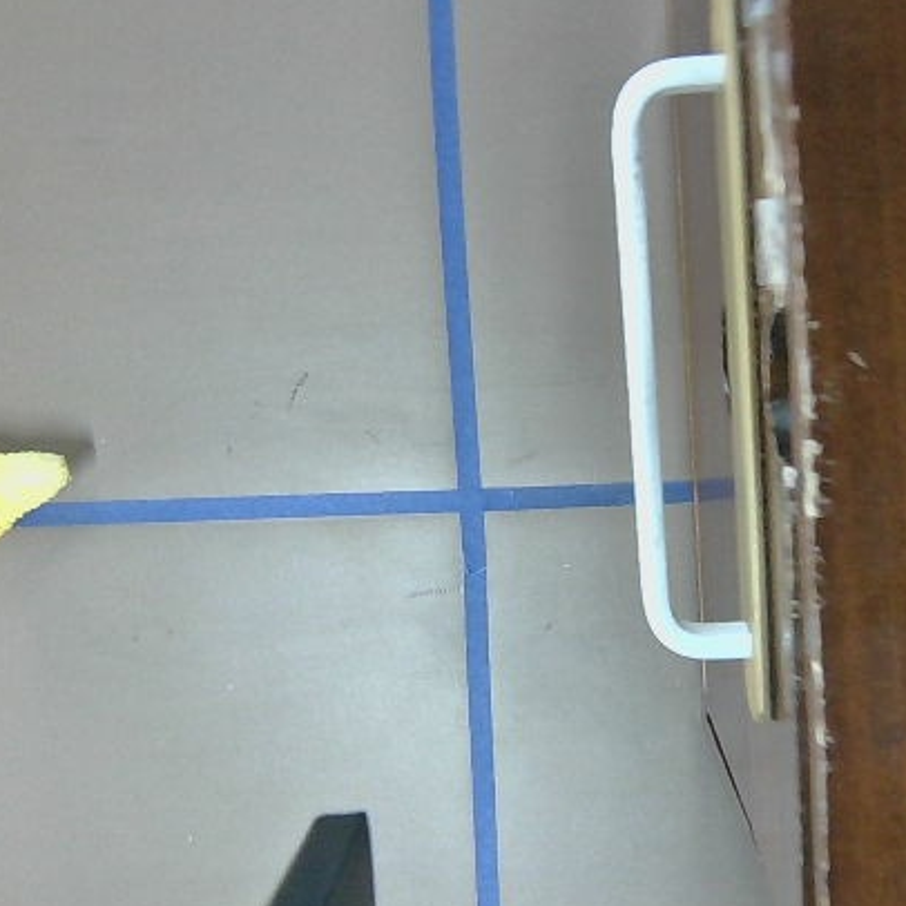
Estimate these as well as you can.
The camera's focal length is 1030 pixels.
For the next grasp on the white handle seen at 699,74, shift left or shift right?

In this image, the white handle seen at 699,74 sits on the gripper's right.

How far should the end effector advance along its axis to be level with the white handle seen at 699,74? Round it.

The gripper's remaining advance to be level with the white handle seen at 699,74 is 5 in.

